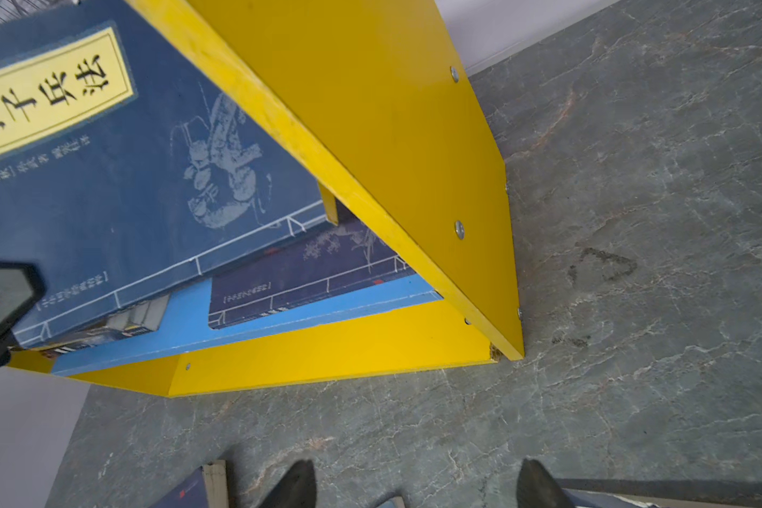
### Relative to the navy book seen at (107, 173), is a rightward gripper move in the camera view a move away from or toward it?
away from

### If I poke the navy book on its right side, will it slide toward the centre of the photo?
no

